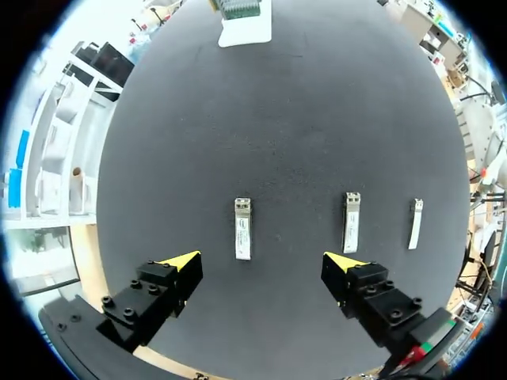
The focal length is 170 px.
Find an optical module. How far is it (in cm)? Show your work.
Position in the image: (243, 229)
Endpoints: (242, 198), (242, 260)
Size in pixels = 260 − 198 = 62 px
Physical size ≈ 5.8 cm
Distance = focal length × physical size / size in pixels = 170 × 5.8 / 62 = 15.9 cm
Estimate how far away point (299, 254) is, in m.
0.143
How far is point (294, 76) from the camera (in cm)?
15.7
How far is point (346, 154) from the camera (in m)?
0.145
